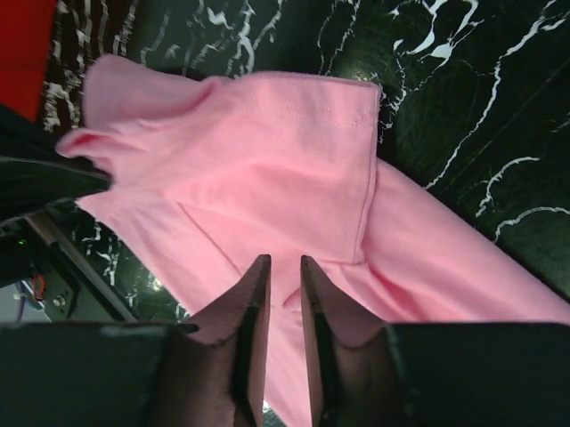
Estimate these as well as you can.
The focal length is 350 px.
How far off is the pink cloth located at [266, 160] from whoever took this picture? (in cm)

Approx. 22.4 centimeters.

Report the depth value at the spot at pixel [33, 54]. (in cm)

Approx. 33.4 centimeters.

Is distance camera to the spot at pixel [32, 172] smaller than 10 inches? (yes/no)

Yes.

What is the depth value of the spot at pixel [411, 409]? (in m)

Approx. 0.032 meters.

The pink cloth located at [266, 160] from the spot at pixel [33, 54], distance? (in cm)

Approx. 28.5 centimeters.

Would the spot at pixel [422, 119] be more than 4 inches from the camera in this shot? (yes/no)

Yes.

